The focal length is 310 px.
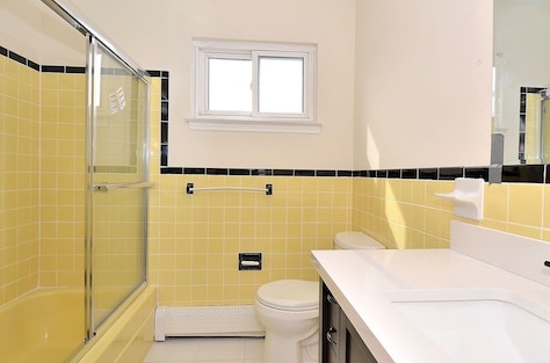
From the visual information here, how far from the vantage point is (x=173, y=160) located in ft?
6.95

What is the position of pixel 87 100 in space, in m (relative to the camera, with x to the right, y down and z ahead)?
(-0.87, -0.38, 1.43)

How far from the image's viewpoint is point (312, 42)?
218cm

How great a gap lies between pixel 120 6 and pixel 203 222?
155 cm

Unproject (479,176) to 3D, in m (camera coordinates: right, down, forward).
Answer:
(0.67, -0.02, 1.03)

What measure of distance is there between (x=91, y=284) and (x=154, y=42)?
5.10ft

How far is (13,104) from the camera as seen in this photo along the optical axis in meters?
1.82

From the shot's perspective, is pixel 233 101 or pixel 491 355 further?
pixel 233 101

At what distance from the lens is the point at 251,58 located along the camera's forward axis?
2.20 m

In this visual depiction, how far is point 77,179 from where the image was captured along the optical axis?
81.8 inches

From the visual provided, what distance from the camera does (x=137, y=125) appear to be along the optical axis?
6.42ft

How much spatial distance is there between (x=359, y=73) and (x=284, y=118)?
0.59 meters

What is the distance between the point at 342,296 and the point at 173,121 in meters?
1.76

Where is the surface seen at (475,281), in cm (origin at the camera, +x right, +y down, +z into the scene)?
(51, 26, 81)

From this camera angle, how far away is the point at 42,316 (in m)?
1.93

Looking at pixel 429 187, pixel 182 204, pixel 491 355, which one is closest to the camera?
pixel 491 355

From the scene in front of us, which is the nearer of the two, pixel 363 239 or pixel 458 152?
pixel 458 152

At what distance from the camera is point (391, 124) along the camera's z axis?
165 cm

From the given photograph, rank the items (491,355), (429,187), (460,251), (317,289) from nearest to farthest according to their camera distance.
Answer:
(491,355), (460,251), (429,187), (317,289)

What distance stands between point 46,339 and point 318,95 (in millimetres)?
2323

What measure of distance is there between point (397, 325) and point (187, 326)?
1.85m

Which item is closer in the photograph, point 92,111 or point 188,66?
point 92,111

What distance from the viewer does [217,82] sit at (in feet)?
7.25
